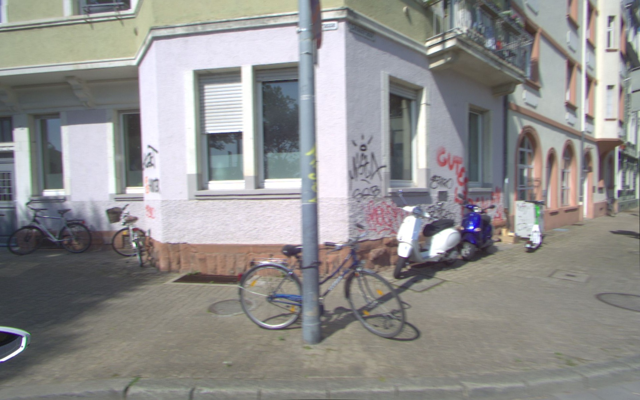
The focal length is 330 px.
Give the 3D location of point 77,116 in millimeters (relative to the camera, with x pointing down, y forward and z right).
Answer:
(-2157, 8195, -6071)

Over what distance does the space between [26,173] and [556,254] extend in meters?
13.3

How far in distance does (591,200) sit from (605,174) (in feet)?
10.1

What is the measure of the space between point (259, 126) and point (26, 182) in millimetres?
7132

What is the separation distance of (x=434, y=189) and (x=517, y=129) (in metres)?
4.97

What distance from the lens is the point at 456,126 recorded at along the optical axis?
24.9 ft

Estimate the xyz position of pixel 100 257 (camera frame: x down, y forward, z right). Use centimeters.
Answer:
(110, 724, -487)

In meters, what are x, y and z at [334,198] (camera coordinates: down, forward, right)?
(-0.13, 5.44, 0.24)

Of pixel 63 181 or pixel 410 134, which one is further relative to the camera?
pixel 63 181

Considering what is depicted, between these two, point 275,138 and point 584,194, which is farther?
point 584,194

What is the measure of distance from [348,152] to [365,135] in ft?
1.55

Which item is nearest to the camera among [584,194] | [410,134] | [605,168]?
[410,134]

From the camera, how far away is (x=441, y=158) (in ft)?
23.6

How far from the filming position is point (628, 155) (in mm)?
22988

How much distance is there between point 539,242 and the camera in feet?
26.4

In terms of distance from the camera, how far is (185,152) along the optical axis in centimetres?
582

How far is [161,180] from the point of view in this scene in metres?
5.92

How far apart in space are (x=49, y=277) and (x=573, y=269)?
374 inches

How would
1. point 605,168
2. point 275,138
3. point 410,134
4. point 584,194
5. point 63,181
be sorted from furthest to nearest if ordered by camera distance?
1. point 605,168
2. point 584,194
3. point 275,138
4. point 63,181
5. point 410,134

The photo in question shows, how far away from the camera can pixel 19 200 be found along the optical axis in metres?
8.58

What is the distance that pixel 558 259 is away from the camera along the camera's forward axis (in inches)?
275

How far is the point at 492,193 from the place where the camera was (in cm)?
879

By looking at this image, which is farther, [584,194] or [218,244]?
[584,194]
